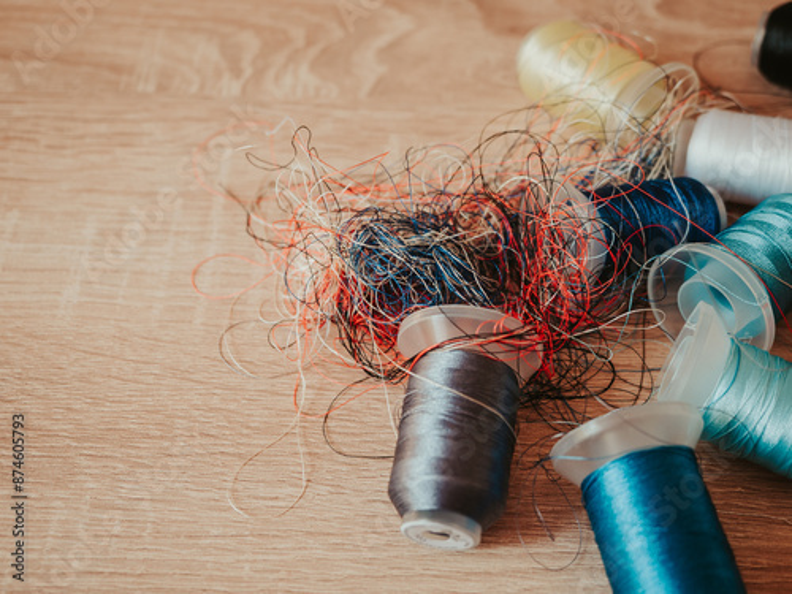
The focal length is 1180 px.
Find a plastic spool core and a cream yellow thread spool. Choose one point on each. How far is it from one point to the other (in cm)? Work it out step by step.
Plastic spool core: pixel (624, 436), depth ≈ 39.1 cm
Cream yellow thread spool: pixel (590, 79), depth ≈ 51.9 cm
Gap in the image plane ≈ 14.2 cm
Depth gap = 51.9 - 39.1 = 12.8 cm
Straight-line distance = √(gap in the image plane² + depth gap²) = √(14.2² + 12.8²) = 19.1 cm
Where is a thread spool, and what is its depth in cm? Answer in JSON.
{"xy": [458, 423], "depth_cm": 40.4}
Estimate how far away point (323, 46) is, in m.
0.582
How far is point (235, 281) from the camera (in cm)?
48.9
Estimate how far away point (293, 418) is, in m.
0.448
